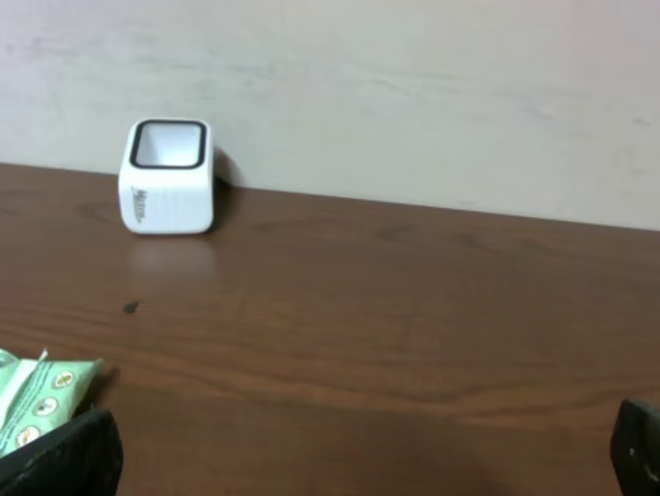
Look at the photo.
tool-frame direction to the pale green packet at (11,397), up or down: down
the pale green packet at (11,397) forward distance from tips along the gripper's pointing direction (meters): 0.141
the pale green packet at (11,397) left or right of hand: left
